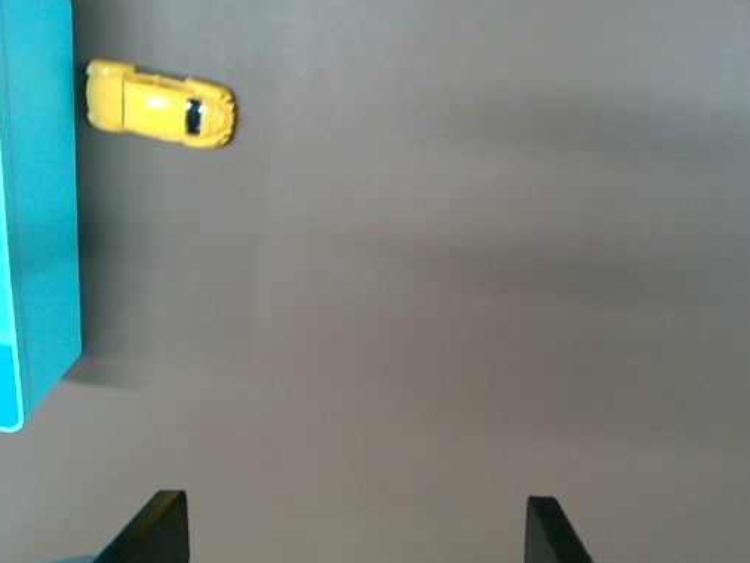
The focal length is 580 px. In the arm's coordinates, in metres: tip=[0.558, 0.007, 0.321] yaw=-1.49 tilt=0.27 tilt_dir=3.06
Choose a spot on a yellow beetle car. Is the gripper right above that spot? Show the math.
Yellow beetle car: at (190, 111)
Where the gripper would land: (398, 250)
Gap right in the picture ≈ -0.143 m
Gap up in the picture ≈ 0.109 m
Picture right, in the arm's axes = (cos(yaw), sin(yaw)) = (cos(-1.49), sin(-1.49)) = (0.081, -0.997)
Picture up, in the arm's axes = (-sin(yaw), cos(yaw)) = (0.997, 0.081)
Move = gap right × picture right + gap up × picture up = -0.143 × (0.081, -0.997) + 0.109 × (0.997, 0.081) = (0.097, 0.151) m
New position = tip + move = (0.558, 0.007) + (0.097, 0.151) = (0.655, 0.158) m
Distance to move = √(0.097² + 0.151²) = 0.179 m
Lined up (within 0.02 m)? 0.179 ≥ 0.02, so no
